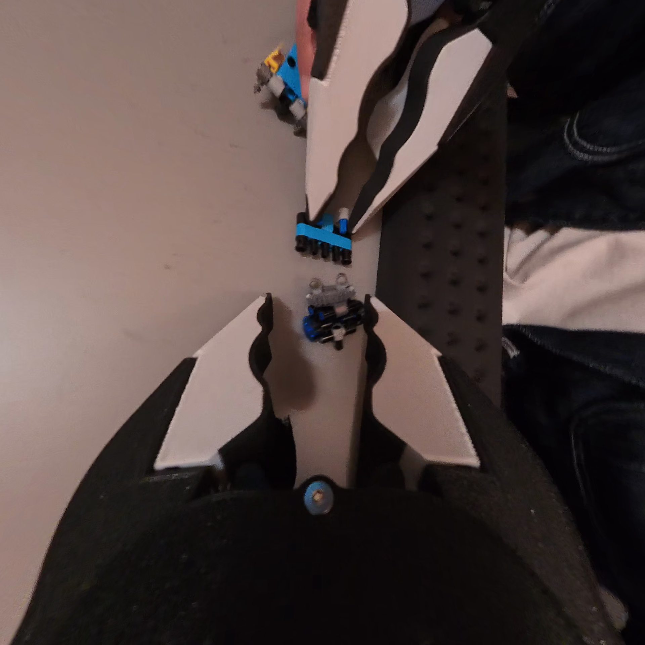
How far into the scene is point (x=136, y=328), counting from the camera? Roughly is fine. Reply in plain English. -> It's about 14 cm away.
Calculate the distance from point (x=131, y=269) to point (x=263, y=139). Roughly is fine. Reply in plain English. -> 11 cm
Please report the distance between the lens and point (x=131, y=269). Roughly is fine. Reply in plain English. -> Approximately 14 cm.
